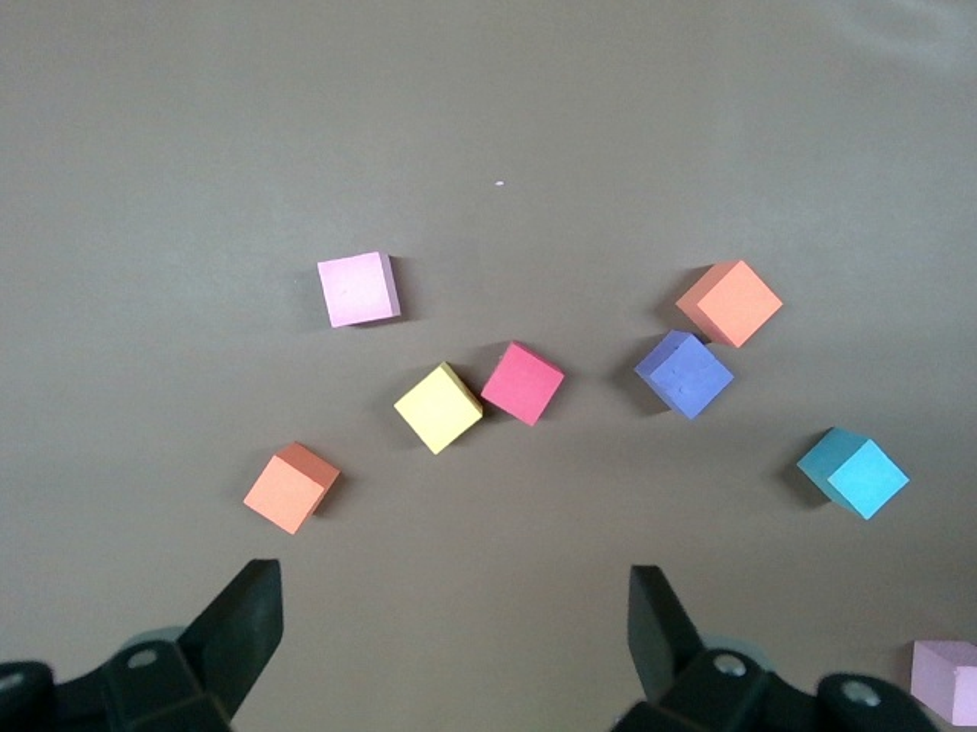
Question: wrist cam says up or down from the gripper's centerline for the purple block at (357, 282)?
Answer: Up

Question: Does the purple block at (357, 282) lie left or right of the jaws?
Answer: Left

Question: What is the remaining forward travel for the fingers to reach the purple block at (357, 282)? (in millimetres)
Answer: 408 mm

